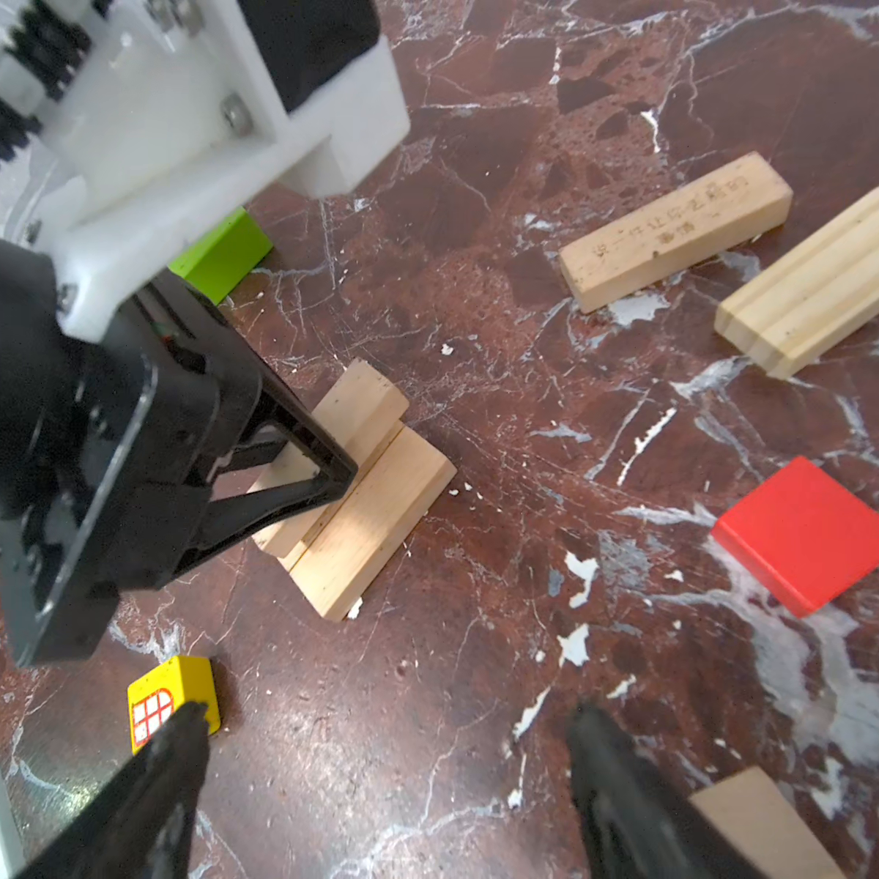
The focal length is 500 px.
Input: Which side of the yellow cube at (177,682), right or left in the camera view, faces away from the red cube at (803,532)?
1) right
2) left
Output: 2
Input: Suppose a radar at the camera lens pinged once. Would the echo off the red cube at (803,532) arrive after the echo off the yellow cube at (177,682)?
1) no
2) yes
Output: 1
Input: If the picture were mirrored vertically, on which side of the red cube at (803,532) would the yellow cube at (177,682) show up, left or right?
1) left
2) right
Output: 1
